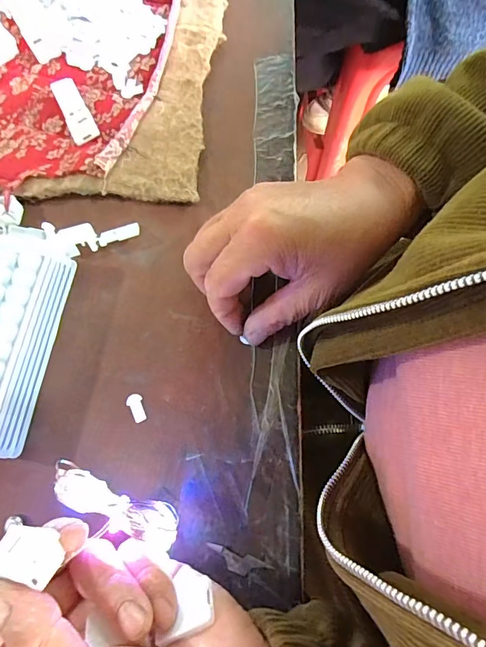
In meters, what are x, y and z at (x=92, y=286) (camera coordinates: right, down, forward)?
(-0.103, -0.025, 0.289)

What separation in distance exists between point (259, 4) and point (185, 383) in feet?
1.10

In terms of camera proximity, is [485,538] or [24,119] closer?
[485,538]

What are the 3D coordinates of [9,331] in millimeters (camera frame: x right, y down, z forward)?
(-137, 5, 249)

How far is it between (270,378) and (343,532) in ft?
0.31

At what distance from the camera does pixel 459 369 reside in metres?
0.16

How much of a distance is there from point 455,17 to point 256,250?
0.64 meters

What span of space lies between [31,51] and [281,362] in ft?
1.06

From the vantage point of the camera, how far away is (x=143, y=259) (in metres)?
0.29

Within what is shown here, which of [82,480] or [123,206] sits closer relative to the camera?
[82,480]

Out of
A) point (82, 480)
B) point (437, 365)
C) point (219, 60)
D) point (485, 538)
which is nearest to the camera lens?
point (485, 538)

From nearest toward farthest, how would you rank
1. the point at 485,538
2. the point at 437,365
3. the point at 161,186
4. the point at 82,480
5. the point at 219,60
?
1. the point at 485,538
2. the point at 437,365
3. the point at 82,480
4. the point at 161,186
5. the point at 219,60

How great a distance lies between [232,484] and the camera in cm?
24.4

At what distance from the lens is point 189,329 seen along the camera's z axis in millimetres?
275

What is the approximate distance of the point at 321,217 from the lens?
0.701ft

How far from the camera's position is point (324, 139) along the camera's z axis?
39.87 inches

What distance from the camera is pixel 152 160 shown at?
12.13 inches

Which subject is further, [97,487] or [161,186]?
[161,186]

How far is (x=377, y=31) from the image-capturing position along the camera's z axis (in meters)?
0.64

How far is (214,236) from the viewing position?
236 mm

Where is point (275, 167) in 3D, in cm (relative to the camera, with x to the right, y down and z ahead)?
(2.4, -11.6, 31.5)

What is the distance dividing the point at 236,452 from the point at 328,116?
0.93 meters
